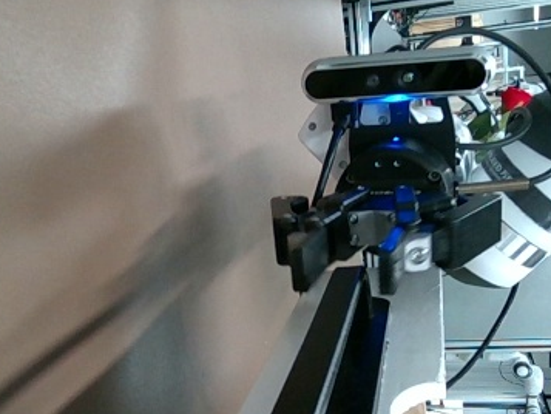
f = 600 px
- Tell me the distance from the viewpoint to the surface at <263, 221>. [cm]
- It's roughly 65.8 centimeters from the lens.
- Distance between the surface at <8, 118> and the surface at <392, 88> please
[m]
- Straight line: 0.203 meters.
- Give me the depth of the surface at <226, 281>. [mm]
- Maybe 534 millimeters.
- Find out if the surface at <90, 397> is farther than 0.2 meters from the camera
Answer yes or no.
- yes
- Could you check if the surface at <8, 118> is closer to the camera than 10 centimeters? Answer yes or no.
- no
